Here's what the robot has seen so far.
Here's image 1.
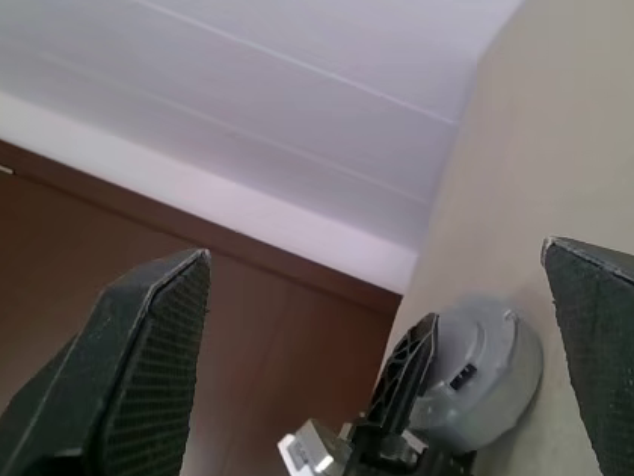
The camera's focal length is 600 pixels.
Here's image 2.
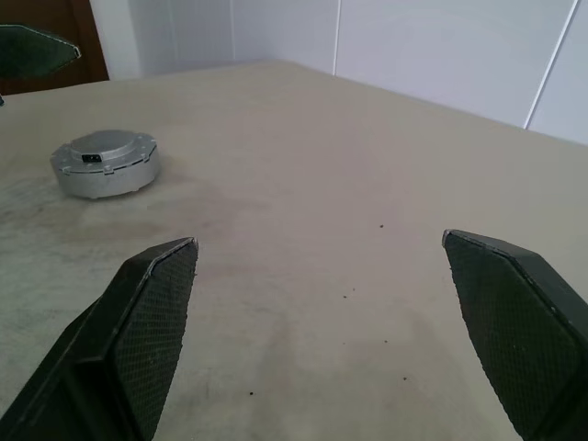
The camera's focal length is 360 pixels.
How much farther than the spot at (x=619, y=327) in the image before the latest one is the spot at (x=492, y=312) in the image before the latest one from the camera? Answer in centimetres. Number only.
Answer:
24.8
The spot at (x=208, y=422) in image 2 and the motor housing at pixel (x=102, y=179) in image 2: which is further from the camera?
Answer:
motor housing at pixel (x=102, y=179) in image 2
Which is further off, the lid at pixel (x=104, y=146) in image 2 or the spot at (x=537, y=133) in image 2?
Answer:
spot at (x=537, y=133) in image 2
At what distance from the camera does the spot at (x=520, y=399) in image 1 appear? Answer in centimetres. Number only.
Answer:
29.6
